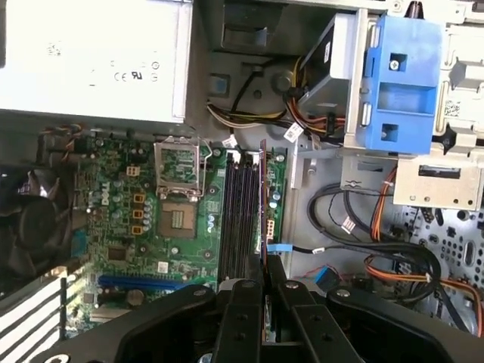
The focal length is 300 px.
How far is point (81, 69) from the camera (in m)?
0.19
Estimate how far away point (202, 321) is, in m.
0.11
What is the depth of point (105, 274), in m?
0.34
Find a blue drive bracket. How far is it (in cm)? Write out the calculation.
Position in the image: (402, 67)
Edges: (392, 151), (409, 18)
Apparent size = sqrt((409 - 392)^2 + (151 - 18)^2) = 134 px
Real size ≈ 8.1 cm
Distance = focal length * real size / apparent size = 300 * 8.1 / 134 = 18.1 cm
